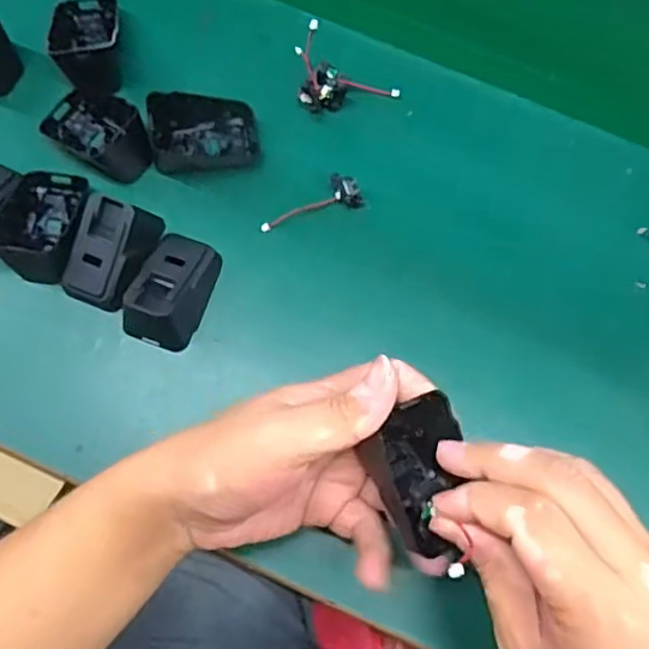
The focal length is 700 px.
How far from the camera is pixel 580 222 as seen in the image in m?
0.457

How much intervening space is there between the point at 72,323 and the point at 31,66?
0.186 metres

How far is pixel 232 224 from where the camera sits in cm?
45.3

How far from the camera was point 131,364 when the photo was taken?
1.424 feet

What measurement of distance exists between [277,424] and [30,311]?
0.215 meters

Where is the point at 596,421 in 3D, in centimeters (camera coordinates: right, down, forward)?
(17.0, 6.1, 43.2)

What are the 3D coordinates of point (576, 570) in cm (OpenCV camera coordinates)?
(9.3, 9.1, 25.7)

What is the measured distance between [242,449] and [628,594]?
164mm

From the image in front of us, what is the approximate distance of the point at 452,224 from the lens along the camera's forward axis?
46.3 centimetres

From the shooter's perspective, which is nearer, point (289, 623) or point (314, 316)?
point (314, 316)

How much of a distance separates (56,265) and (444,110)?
272 mm

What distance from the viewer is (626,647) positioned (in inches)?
9.93

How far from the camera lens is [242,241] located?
450mm

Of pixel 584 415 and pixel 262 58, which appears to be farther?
pixel 262 58

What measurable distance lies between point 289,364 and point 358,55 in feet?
0.708

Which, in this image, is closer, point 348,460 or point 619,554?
point 619,554

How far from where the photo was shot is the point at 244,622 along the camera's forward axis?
53.4 centimetres

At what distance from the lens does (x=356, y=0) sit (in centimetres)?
54.4

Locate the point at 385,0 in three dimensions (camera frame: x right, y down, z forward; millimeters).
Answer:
(49, -257, 549)

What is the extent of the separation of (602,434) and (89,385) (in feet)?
1.041

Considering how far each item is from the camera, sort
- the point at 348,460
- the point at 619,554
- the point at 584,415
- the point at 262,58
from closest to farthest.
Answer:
1. the point at 619,554
2. the point at 348,460
3. the point at 584,415
4. the point at 262,58

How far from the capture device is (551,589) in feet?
0.852

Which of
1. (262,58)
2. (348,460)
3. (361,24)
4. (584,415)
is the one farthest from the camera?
(361,24)
